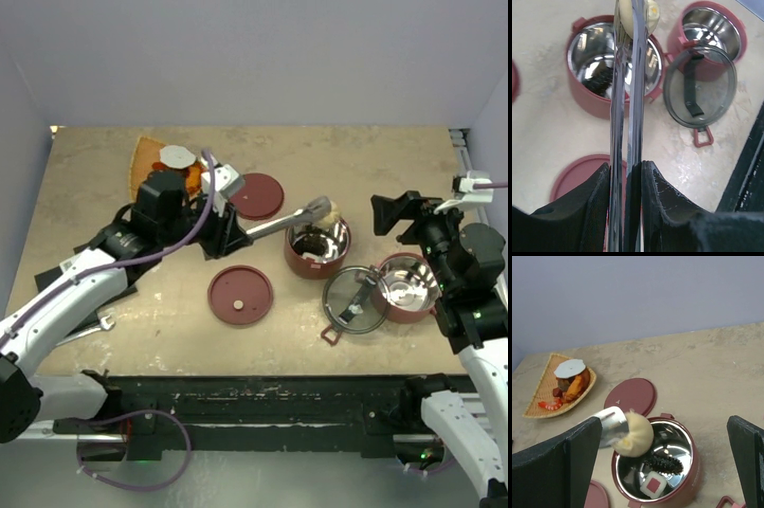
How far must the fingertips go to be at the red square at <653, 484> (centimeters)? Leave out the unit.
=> 27.7
